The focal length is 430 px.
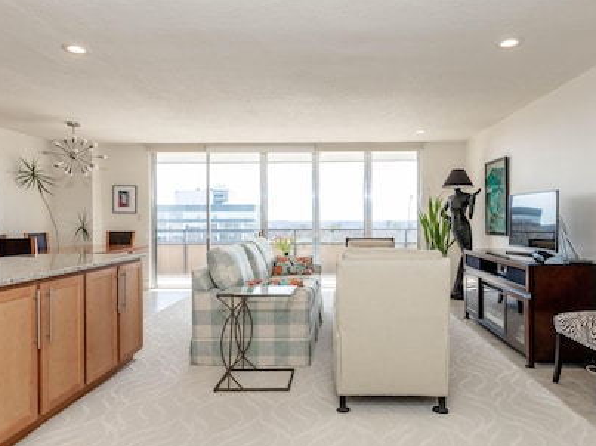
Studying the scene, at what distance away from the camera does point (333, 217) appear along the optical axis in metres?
7.45

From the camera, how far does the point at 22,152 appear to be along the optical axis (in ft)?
21.4

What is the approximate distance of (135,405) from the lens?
9.03 feet

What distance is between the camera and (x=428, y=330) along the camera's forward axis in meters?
2.51

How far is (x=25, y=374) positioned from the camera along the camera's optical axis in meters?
2.29

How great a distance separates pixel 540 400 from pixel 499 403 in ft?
0.92

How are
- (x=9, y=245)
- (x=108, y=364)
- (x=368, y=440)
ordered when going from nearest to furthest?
(x=368, y=440)
(x=108, y=364)
(x=9, y=245)

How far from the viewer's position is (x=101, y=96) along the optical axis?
14.8ft

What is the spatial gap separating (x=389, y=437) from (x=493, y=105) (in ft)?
12.6

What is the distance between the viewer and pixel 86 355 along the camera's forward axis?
2.84 meters

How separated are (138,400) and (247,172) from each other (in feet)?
16.6

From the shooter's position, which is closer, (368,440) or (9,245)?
(368,440)

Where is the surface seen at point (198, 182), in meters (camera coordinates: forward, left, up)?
(7.49, 1.67, 0.70)

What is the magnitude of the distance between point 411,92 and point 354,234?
363 centimetres

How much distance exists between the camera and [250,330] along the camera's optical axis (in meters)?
3.46

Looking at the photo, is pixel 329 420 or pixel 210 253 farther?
pixel 210 253

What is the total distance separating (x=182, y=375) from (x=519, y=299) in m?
2.75

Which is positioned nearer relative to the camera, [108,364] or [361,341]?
[361,341]

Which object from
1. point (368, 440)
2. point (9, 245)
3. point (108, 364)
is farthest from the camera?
point (9, 245)

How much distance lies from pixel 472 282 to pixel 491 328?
2.71 ft

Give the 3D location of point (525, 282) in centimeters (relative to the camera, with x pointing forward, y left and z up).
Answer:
(333, -183, -48)

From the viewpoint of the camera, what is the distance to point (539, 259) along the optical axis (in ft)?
11.2

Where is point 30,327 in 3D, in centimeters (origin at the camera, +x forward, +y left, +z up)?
(231, 138, -54)
